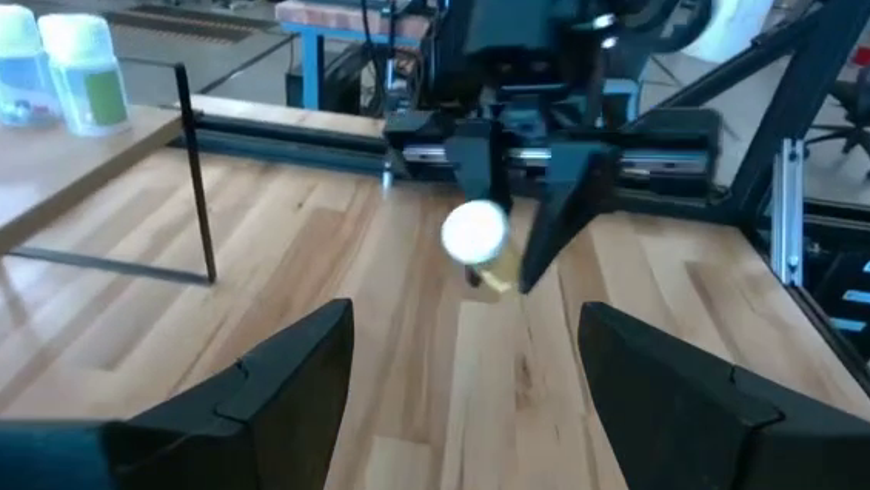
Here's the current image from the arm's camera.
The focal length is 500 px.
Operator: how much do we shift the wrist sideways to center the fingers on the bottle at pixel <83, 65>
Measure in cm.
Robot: Roughly 20.4 cm left for the bottle at pixel <83, 65>.
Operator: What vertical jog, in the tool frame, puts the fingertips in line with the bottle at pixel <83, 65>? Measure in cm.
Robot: For the arm to point straight at the bottle at pixel <83, 65>, its up/down shift in the end effector's frame is 5.2 cm up.
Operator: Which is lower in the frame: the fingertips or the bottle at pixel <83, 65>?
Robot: The fingertips are lower in the frame.
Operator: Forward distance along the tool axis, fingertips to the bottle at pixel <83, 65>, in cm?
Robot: That'd be 19.3 cm.
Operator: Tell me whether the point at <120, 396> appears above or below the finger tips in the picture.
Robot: The point at <120, 396> appears below the finger tips in the picture.
